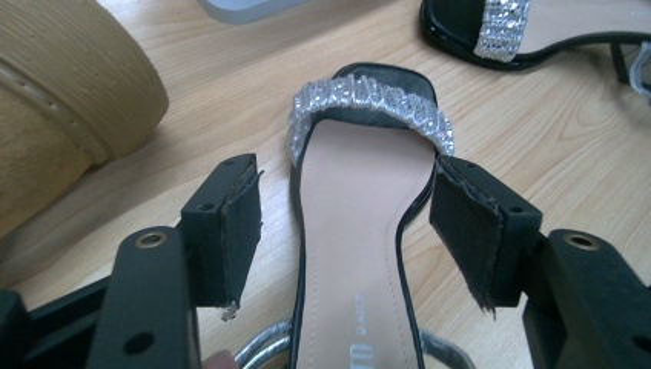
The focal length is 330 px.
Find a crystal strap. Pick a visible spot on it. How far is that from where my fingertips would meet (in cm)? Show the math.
Where the fingertips would meet: pixel (340, 170), depth ≈ 10.8 cm
Crystal strap: pixel (501, 19), depth ≈ 24.4 cm
Ahead = object depth - fingertip depth = 24.4 - 10.8 = 13.6 cm
Right of the fingertips ≈ 12.5 cm
Down from the fingertips ≈ -11.7 cm
Distance = √(ahead² + right² + down²) = √(13.6² + 12.5² + (-11.7)²) = 21.9 cm
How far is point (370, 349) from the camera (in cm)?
12.4
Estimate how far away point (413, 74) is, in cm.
23.0
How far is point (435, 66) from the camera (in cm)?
26.2
